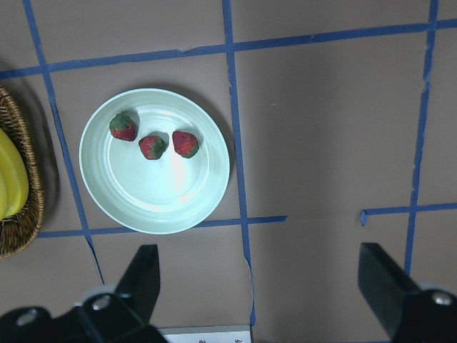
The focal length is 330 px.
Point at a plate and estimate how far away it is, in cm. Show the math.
Position in the image: (164, 196)
Edge pixels: (99, 107), (208, 215)
Size in the image = sqrt((208 - 99)^2 + (215 - 107)^2) = 153 px
True size ≈ 19.5 cm
Distance from the camera = focal length * true size / size in the image = 330 * 19.5 / 153 = 42.1 cm
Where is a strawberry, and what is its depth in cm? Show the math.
Position in the image: (184, 141)
Edge pixels: (183, 131), (188, 158)
Size in the image = sqrt((188 - 183)^2 + (158 - 131)^2) = 27 px
True size ≈ 3.4 cm
Distance from the camera = focal length * true size / size in the image = 330 * 3.4 / 27 = 41.6 cm
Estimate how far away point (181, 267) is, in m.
0.52
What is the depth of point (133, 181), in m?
0.46
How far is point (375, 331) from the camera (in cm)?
54.4
